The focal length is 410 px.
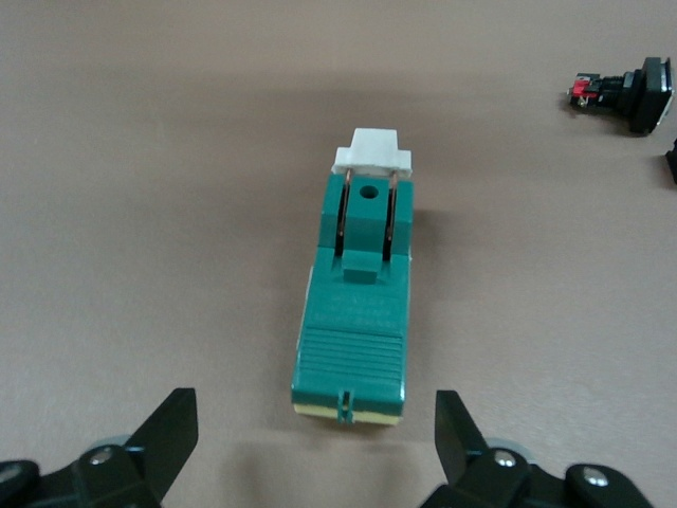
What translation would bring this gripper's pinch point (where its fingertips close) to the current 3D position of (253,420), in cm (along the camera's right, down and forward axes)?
(-2.7, 0.6, 0.8)

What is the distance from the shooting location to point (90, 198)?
0.825 ft

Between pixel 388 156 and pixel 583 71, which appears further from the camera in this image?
pixel 583 71

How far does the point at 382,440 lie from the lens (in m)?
0.168

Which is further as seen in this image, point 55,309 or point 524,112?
point 524,112

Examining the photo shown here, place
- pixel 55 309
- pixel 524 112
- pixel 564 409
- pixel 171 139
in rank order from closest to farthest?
pixel 564 409, pixel 55 309, pixel 171 139, pixel 524 112

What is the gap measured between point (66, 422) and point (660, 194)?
349 mm

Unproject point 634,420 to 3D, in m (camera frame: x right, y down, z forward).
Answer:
(0.125, 0.069, 0.174)

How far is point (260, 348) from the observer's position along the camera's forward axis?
19.2 cm

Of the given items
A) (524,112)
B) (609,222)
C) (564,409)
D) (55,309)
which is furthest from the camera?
(524,112)

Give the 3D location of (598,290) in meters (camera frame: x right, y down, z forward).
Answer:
(0.135, 0.017, 0.214)

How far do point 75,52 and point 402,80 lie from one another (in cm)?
29.0

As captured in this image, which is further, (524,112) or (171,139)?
(524,112)

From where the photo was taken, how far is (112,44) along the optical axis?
37.0 centimetres

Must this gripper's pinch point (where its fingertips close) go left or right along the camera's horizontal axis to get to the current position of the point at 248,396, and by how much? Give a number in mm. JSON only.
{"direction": "left", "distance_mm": 31}

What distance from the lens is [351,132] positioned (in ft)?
0.964

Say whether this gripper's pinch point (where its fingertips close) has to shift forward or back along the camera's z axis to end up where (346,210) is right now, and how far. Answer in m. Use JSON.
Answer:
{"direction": "forward", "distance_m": 0.023}

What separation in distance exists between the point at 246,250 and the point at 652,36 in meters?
0.437

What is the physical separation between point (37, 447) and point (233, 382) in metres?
0.080

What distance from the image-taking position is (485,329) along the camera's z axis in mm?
200

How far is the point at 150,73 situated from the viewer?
0.340m

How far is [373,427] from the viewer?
6.73 inches

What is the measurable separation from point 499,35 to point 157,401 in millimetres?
417

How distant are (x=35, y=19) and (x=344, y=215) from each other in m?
0.425

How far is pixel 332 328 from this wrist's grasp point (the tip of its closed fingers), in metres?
0.035

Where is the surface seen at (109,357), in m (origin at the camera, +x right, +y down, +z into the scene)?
(-0.108, 0.046, 0.189)

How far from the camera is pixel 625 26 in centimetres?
40.2
